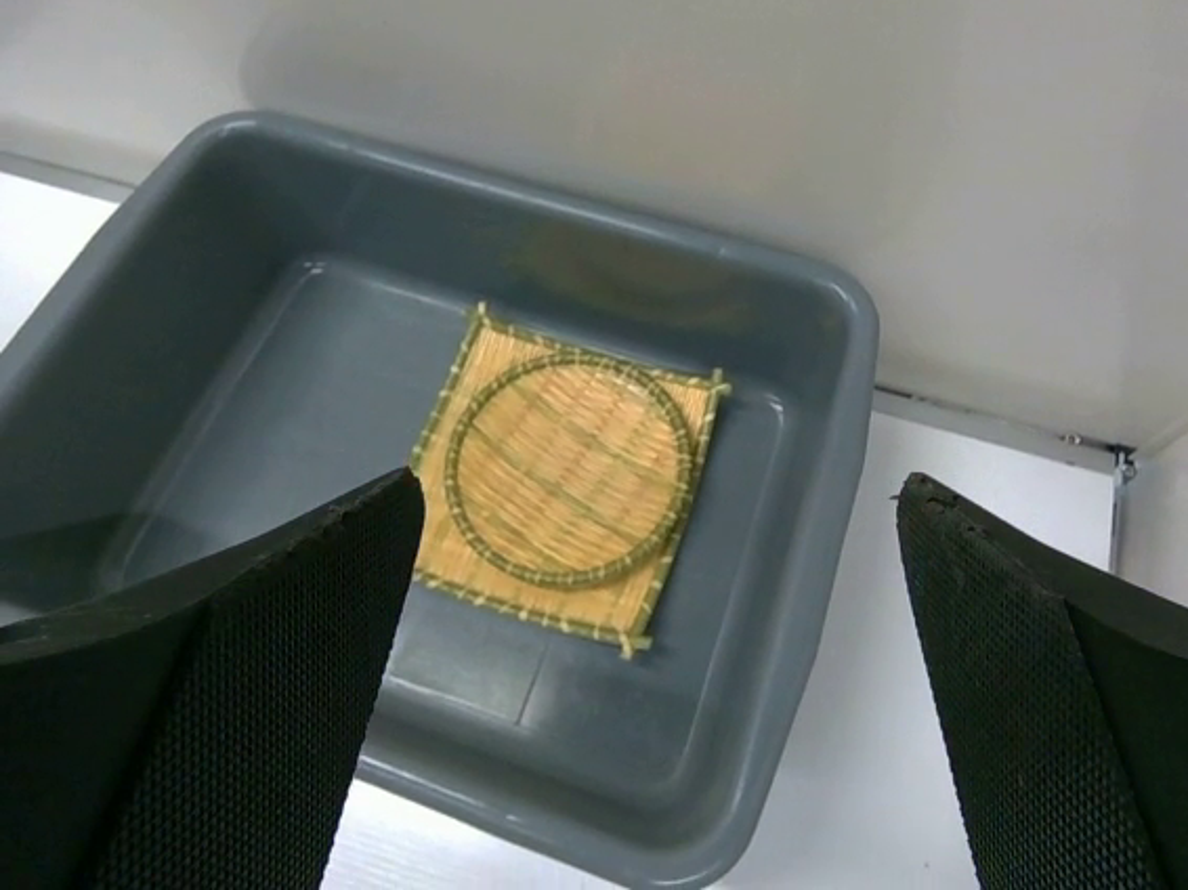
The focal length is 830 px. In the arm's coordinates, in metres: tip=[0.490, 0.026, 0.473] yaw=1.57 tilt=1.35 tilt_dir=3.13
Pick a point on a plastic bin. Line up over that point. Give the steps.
Plastic bin: pixel (819, 513)
Where the gripper would land: (664, 721)
Error right in the image ≈ 0.086 m
Error up in the image ≈ 0.097 m
Image right, in the arm's axes = (cos(yaw), sin(yaw)) = (cos(1.57), sin(1.57)) = (0.001, 1.000)
Image up, in the arm's axes = (-sin(yaw), cos(yaw)) = (-1.000, 0.001)
Move = error right × image right + error up × image up = 0.086 × (0.001, 1.000) + 0.097 × (-1.000, 0.001) = (-0.097, 0.086) m
Goal = tip + move = (0.490, 0.026) + (-0.097, 0.086) = (0.393, 0.112) m
Length of the move = √((-0.097)² + 0.086²) = 0.130 m
Lined up to begin with (within 0.02 m)? 0.130 ≥ 0.02, so no
